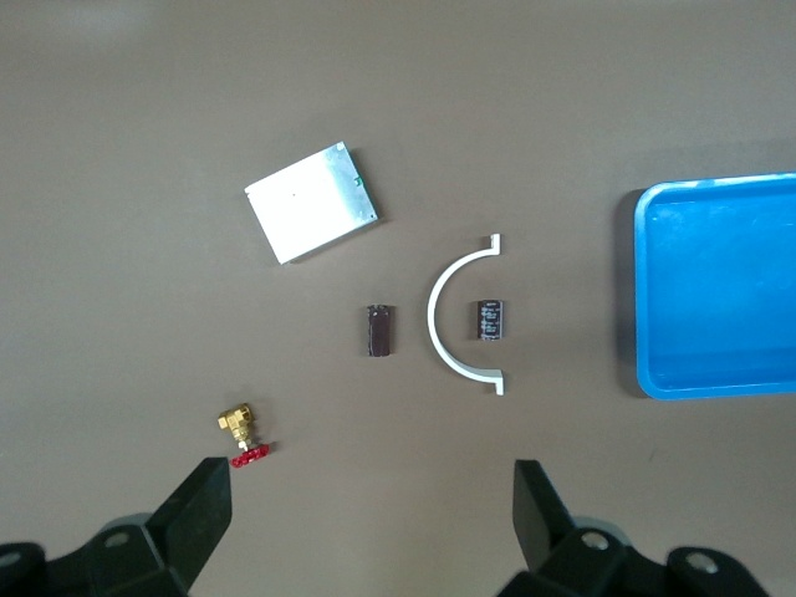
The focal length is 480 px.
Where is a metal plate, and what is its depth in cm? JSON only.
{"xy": [314, 202], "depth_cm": 56.7}
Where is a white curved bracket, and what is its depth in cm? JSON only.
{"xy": [490, 376], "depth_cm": 60.2}
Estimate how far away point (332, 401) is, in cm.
63.8
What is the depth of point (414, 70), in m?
0.581
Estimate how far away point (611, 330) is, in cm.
61.2
